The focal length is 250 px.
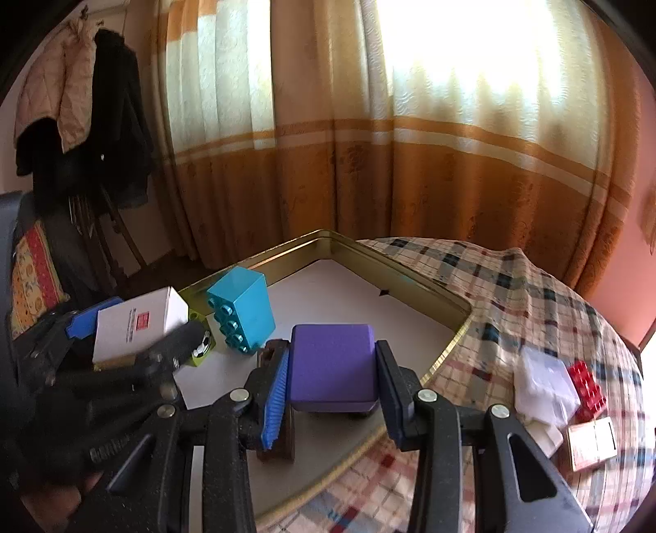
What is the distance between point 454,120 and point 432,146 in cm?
9.0

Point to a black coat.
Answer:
(110, 123)

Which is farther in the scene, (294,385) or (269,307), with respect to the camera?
(269,307)

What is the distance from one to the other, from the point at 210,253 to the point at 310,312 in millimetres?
1269

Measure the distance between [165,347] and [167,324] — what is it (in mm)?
23

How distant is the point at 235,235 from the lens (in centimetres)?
104.9

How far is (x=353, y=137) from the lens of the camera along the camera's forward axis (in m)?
0.59

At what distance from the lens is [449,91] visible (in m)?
0.40

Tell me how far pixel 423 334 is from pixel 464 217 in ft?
1.42

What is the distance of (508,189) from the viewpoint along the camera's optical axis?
430mm

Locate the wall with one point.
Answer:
[615,295]

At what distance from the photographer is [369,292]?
0.871 feet

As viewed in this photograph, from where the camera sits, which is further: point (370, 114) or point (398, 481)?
point (370, 114)

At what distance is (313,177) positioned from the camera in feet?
2.13

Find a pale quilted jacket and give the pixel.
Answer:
(61,82)

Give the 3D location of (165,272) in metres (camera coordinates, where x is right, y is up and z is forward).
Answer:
(-1.105, 0.072, 1.422)

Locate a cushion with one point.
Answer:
(33,283)

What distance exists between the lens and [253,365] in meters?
0.20

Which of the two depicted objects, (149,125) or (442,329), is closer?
(442,329)

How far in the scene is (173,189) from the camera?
1164 mm

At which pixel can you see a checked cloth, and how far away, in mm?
(533, 295), 248 mm

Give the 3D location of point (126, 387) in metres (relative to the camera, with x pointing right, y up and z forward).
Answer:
(-0.082, -0.042, 0.070)
